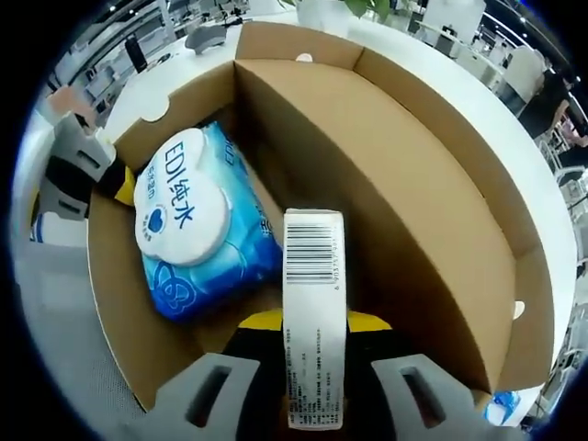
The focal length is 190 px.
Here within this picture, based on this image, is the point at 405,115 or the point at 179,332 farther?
the point at 405,115

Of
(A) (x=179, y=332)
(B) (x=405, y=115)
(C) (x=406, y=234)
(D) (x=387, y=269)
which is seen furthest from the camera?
(B) (x=405, y=115)

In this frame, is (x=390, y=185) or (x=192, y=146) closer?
(x=390, y=185)

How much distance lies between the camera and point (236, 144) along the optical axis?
0.17 metres

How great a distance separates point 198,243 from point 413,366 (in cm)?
11.2

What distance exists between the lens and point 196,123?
0.423ft

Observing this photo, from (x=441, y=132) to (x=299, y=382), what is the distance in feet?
0.72

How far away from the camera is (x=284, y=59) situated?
0.416ft

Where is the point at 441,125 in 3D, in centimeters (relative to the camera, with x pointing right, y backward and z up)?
(12.7, -13.6, 9.6)

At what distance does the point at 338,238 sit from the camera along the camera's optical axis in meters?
0.09

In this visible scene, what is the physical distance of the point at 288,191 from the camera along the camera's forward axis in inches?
5.91

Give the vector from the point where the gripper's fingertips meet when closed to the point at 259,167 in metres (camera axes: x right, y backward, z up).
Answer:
(-0.055, -0.037, 0.107)

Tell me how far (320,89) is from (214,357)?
0.15 m

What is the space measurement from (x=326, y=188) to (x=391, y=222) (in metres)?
0.04

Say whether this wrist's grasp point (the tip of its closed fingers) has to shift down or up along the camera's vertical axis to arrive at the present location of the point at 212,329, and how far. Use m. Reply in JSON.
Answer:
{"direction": "down", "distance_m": 0.027}

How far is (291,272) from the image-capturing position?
0.08 metres

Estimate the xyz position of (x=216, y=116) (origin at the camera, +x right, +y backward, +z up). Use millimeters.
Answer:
(-81, -137, 96)

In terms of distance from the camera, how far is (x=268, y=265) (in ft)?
0.34

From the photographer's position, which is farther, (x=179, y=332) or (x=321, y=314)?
(x=179, y=332)

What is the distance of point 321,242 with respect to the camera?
85mm

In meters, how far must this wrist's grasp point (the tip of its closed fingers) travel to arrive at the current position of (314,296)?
0.06

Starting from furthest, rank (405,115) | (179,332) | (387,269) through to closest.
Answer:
(405,115)
(179,332)
(387,269)

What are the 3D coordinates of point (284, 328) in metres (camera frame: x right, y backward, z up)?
(-0.011, -0.074, -0.044)

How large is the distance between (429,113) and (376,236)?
156mm

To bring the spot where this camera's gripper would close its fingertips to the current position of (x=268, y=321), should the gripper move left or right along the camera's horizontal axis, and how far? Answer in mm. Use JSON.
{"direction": "left", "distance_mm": 31}

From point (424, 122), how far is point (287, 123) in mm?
145

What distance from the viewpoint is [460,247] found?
0.224ft
